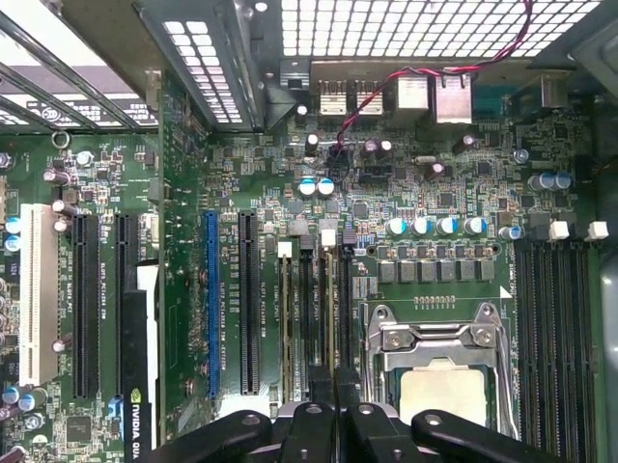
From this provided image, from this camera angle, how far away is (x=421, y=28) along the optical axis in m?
0.143

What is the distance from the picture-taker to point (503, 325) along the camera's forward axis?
20.0 centimetres

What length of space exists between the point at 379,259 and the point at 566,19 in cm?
12.4

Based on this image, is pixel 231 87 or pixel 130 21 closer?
pixel 130 21

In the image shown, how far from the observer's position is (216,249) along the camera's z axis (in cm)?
19.3

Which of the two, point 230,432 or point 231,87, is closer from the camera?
point 230,432

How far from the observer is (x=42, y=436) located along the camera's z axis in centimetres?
18.9

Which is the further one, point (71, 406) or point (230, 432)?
point (71, 406)

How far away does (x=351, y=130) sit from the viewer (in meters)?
0.200

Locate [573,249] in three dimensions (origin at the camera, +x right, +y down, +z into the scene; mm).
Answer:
(133, 6, 190)

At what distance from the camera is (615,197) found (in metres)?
0.194

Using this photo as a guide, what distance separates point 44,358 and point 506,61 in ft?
0.835

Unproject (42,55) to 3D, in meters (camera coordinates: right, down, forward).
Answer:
(-0.085, -0.059, 0.122)

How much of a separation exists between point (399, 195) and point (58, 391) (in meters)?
0.200

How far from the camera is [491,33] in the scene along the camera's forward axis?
147 mm

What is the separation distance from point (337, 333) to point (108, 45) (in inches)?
6.07

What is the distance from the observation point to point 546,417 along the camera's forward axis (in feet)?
0.645

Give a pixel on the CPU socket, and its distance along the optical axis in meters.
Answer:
(439, 370), 0.191 meters
